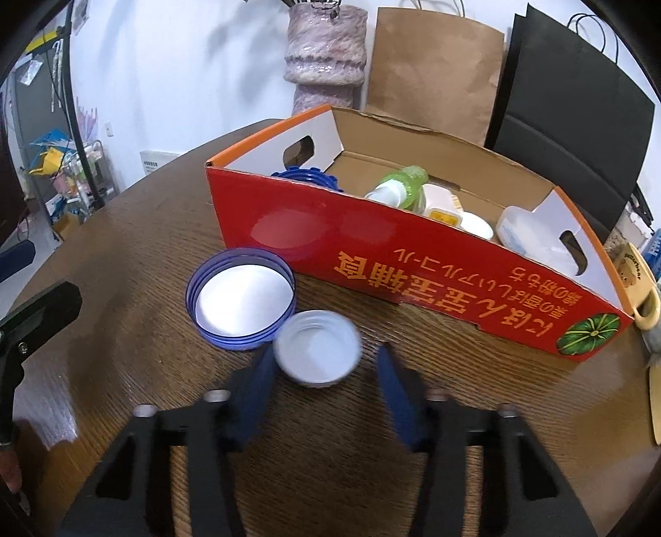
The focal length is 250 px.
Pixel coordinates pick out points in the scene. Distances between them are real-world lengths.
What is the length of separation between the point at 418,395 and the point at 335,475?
0.06 m

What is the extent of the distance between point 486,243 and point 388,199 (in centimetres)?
8.2

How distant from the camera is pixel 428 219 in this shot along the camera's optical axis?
0.338 feet

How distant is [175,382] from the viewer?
112 mm

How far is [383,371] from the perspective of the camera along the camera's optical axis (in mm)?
108

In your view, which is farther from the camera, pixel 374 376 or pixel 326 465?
pixel 374 376

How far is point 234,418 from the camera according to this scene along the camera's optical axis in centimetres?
6.8

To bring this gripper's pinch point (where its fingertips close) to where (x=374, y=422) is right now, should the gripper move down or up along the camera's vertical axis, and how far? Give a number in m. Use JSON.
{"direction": "down", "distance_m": 0.034}

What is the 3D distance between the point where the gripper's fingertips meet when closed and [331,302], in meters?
0.04

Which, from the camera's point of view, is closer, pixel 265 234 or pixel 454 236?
pixel 454 236

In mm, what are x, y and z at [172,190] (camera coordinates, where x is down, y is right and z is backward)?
(-104, -178, -240)

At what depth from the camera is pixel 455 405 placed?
0.07 metres

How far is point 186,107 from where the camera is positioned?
1.753 ft

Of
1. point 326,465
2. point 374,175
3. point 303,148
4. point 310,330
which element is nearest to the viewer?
point 326,465

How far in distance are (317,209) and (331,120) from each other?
22.0cm

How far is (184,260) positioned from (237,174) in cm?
8.9

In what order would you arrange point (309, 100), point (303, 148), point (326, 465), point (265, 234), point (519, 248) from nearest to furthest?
point (326, 465), point (265, 234), point (519, 248), point (303, 148), point (309, 100)

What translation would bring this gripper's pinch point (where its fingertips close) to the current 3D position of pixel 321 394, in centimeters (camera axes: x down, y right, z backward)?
(2.1, -0.4, 1.1)

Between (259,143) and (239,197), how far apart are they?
0.203 feet

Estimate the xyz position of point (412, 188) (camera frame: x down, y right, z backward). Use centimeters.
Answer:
(-7.4, 6.9, -18.5)

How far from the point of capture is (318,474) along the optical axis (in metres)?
0.09

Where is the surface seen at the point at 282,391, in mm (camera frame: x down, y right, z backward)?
(56, -22, -118)

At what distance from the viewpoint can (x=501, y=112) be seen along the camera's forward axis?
0.22 m

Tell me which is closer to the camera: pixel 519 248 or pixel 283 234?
pixel 283 234

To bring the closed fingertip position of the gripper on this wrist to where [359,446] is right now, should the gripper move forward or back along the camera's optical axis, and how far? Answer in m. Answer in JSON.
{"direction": "back", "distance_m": 0.028}

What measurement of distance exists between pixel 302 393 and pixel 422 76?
41.2cm

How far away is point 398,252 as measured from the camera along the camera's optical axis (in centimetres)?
12.4
